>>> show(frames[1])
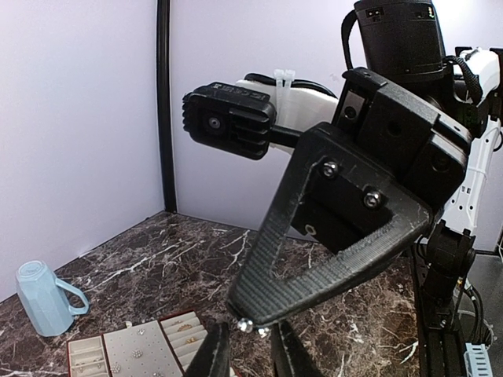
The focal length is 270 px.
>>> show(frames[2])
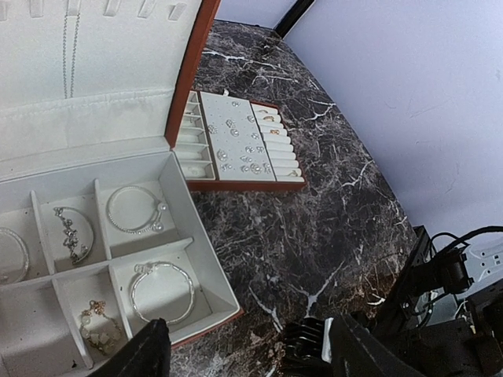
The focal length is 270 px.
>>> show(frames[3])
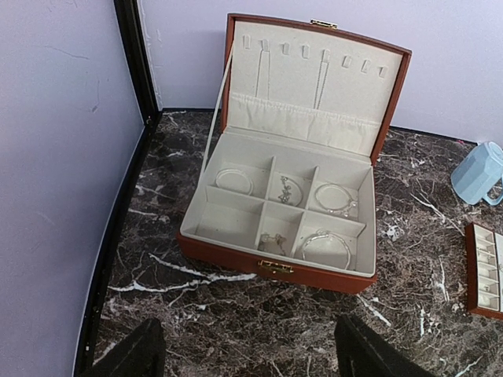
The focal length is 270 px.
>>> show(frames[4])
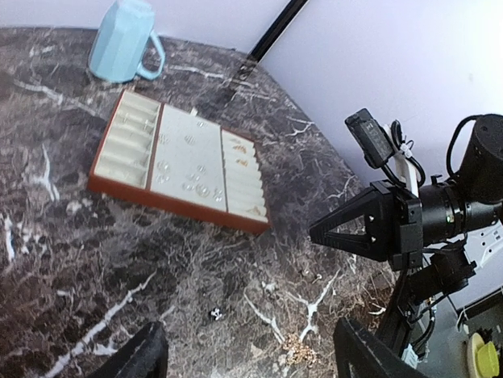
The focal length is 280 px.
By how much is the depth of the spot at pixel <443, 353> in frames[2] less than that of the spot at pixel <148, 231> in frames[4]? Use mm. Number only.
113

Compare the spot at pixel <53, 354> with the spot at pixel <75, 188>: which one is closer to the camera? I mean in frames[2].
spot at pixel <53, 354>

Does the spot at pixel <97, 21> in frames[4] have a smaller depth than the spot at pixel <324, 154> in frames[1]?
Nope

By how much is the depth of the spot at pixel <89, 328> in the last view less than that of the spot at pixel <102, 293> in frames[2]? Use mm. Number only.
49

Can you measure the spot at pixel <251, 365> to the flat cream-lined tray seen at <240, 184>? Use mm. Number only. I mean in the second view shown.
221

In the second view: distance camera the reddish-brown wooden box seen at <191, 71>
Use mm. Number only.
216

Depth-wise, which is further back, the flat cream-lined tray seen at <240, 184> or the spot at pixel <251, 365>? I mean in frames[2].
flat cream-lined tray seen at <240, 184>

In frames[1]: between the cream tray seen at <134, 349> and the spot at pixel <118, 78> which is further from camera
spot at pixel <118, 78>

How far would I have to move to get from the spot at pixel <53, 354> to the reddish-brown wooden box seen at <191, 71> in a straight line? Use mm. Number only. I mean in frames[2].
284

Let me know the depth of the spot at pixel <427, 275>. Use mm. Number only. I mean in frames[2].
436

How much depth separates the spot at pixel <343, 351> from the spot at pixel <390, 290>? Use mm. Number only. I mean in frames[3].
222

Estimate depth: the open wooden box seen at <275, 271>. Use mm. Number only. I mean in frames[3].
293

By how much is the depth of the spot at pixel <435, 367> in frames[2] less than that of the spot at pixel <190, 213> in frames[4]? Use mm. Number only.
159

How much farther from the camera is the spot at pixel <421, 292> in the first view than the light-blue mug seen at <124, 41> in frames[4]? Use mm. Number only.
95

